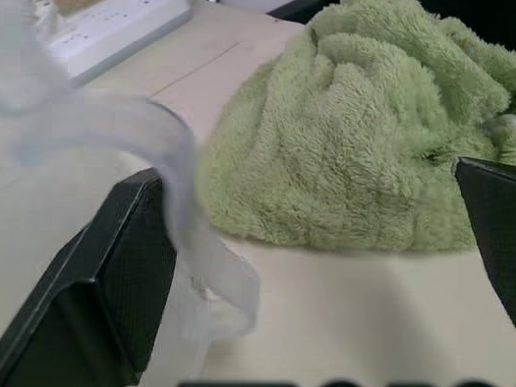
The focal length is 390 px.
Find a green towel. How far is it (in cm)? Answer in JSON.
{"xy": [372, 152], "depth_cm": 13.0}
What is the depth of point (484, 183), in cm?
8.5
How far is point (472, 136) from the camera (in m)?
0.16
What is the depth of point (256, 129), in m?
0.18
